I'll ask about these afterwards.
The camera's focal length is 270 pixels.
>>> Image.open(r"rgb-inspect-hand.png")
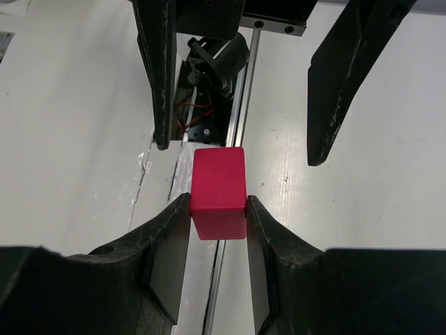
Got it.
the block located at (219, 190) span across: 29 mm
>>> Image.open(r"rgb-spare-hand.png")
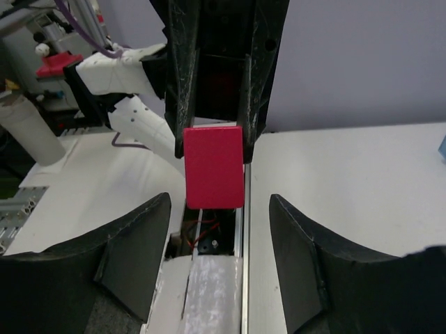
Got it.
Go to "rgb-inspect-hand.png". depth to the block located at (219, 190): 146 mm
